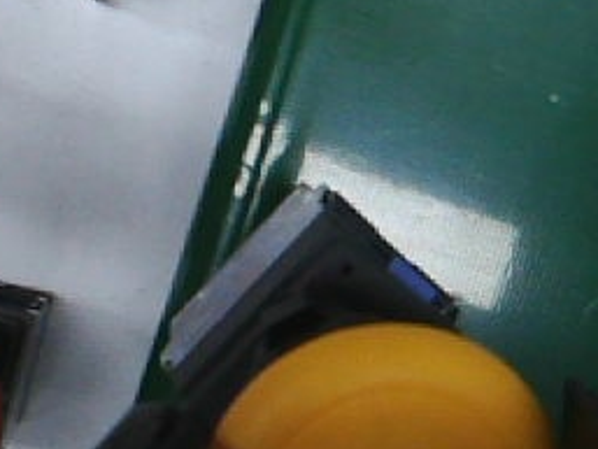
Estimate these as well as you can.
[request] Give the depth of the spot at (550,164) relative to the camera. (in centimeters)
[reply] 21.9 cm
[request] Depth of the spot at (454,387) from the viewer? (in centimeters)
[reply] 12.0 cm
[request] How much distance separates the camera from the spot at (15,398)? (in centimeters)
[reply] 25.5 cm
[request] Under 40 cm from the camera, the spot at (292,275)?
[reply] Yep
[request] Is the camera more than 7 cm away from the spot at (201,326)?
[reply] Yep
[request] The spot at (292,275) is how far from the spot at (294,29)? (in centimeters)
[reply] 7.4 cm
